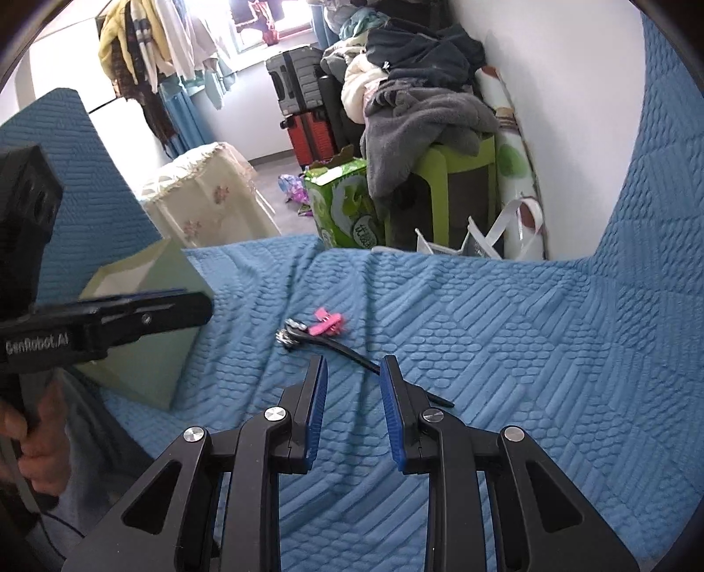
<question>what is distance between the spot at pixel 503,302 and the green box near 163,359
In cm, please. Leave out the unit.</question>
<answer>37.2</answer>
<question>For the spot at pixel 498,396 and the green box near 163,359, which is farther from the camera?</question>
<answer>green box near 163,359</answer>
<question>closer to camera: the spot at pixel 449,324 or the spot at pixel 432,188?</question>
<answer>spot at pixel 449,324</answer>
<question>The spot at pixel 449,324 is how far from the spot at pixel 379,393? In cm, please. Leave out the unit.</question>
<answer>9.4</answer>
<question>The spot at pixel 480,109 — depth? In cm, please. Leave out the unit.</question>
<answer>38.7</answer>
<question>which one is more distant the spot at pixel 503,302 or the spot at pixel 287,123</question>
<answer>spot at pixel 287,123</answer>
<question>Give the depth of the spot at pixel 379,393 relative to the camera. In cm, please. Leave out the unit.</question>
<answer>21.4</answer>
